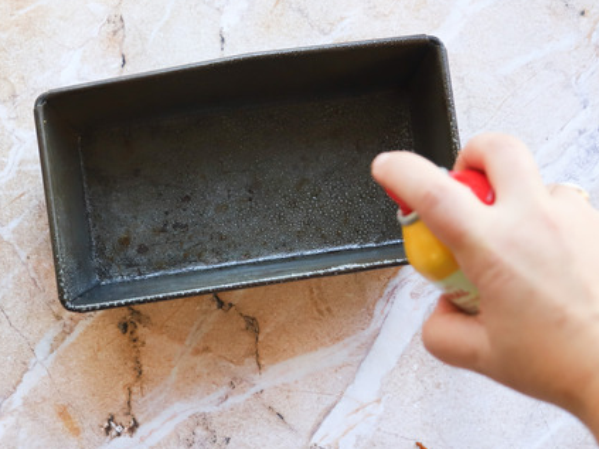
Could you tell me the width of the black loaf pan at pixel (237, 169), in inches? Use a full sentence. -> The black loaf pan at pixel (237, 169) is approximately 5.3 inches in width.
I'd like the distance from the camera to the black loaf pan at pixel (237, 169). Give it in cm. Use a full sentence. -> From the viewpoint of this photo, the black loaf pan at pixel (237, 169) is 53.1 centimetres away.
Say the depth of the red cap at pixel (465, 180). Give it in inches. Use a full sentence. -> The depth of the red cap at pixel (465, 180) is 14.5 inches.
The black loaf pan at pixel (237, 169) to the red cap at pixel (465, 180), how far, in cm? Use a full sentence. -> The black loaf pan at pixel (237, 169) and the red cap at pixel (465, 180) are 18.8 centimetres apart.
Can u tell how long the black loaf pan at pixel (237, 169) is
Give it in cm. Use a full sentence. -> The longest measurement of the black loaf pan at pixel (237, 169) is around 24.8 centimetres.
